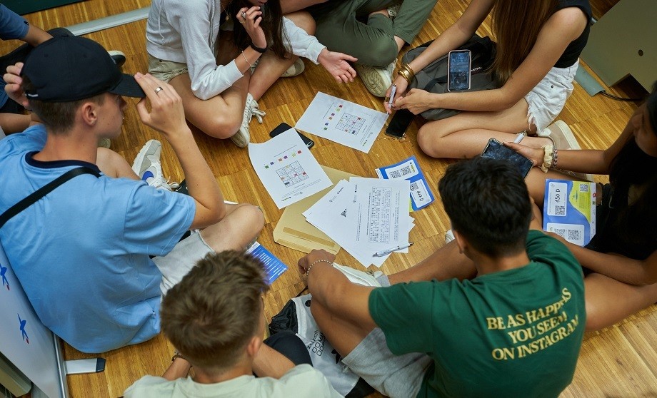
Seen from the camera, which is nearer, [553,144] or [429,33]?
[553,144]

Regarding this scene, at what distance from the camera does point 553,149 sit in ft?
7.39

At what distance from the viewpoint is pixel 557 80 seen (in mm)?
2352

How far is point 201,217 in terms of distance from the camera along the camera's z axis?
170 centimetres

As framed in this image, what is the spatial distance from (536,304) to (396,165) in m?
1.31

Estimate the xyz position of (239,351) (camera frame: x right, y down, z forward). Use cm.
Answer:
(-20, 35, 121)

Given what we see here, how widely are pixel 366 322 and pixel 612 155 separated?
1.22 m

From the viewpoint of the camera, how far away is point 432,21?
313cm

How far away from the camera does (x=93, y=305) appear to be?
1.65 m

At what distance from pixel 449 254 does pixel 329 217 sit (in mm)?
597

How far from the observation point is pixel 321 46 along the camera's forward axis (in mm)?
2596

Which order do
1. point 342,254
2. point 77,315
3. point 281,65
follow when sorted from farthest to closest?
point 281,65 > point 342,254 > point 77,315

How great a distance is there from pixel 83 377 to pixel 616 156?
84.1 inches

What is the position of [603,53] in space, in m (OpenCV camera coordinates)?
(1.49, -0.79, 2.87)

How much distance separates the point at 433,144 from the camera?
2.49 meters

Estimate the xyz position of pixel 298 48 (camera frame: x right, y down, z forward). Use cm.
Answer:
(-15, -75, 261)

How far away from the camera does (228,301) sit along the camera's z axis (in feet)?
3.98

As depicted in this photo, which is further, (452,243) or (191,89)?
(191,89)

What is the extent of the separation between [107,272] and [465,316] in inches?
40.5

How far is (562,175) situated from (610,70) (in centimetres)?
95

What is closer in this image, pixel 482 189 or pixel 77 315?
pixel 482 189

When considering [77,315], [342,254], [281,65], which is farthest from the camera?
[281,65]

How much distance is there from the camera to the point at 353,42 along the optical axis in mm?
2721
